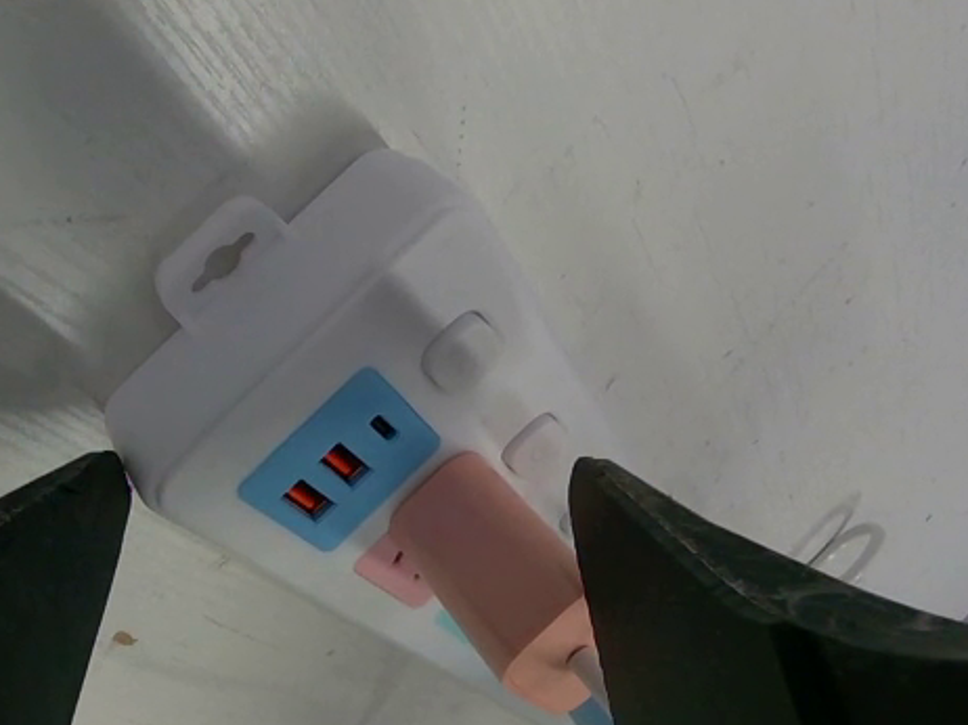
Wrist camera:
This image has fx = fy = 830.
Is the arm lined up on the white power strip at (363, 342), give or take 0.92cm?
No
